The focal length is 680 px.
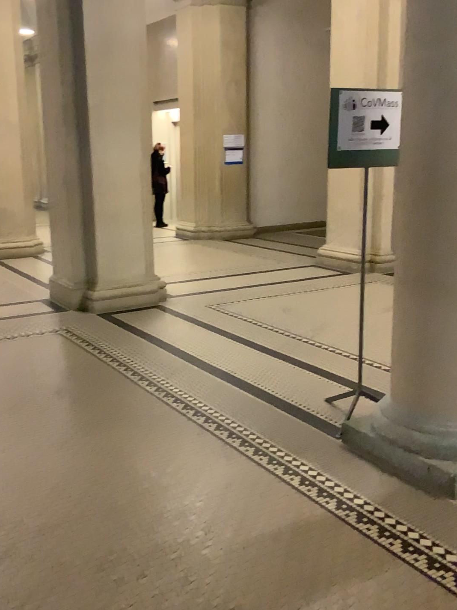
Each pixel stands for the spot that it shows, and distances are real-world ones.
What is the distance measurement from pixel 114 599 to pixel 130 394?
2.04m

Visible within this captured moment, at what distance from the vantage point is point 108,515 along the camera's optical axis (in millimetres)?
2898

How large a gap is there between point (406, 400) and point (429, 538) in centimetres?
76

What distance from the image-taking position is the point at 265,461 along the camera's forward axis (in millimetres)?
3411

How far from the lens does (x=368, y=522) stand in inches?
112

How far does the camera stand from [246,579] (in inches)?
98.0

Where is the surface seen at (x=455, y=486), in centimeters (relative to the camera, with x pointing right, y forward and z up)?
(99, 306, -80)

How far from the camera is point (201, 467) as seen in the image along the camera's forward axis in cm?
334

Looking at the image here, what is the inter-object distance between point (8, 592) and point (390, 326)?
2035 mm

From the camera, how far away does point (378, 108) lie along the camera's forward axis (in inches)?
140

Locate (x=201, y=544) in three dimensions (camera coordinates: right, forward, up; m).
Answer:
(-0.11, 2.70, -0.94)

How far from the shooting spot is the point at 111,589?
242 cm

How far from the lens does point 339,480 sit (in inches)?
126

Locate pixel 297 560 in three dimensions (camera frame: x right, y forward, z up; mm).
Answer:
(257, 2599, -955)

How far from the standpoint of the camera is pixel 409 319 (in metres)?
3.27
